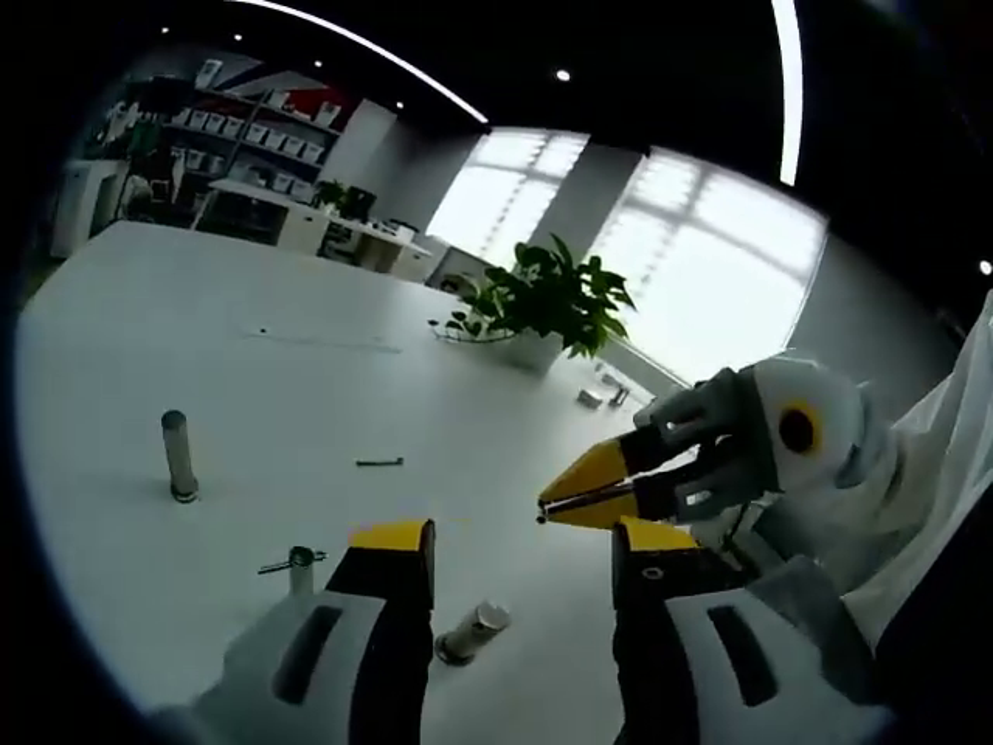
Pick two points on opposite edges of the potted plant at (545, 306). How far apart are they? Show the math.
True size: about 38.0 cm
Edges: (485, 276), (607, 337)
Size in pixels = sqrt((607 - 485)^2 + (337 - 276)^2) = 136 px
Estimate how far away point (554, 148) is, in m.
2.936
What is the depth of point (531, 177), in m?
3.083
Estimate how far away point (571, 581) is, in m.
0.270
